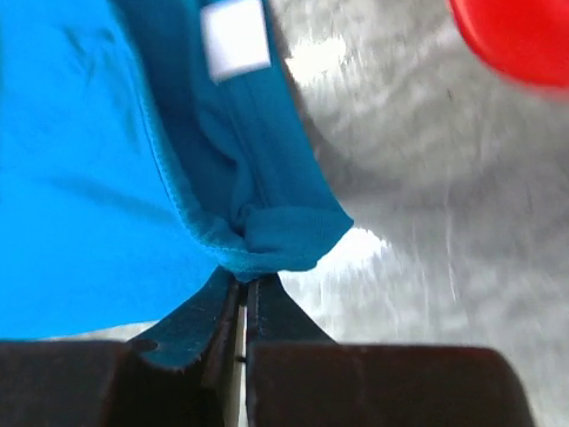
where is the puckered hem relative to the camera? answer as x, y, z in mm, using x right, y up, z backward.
(5, -10, -154)
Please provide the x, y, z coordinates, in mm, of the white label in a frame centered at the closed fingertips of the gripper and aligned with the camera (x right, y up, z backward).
(-6, 79, -17)
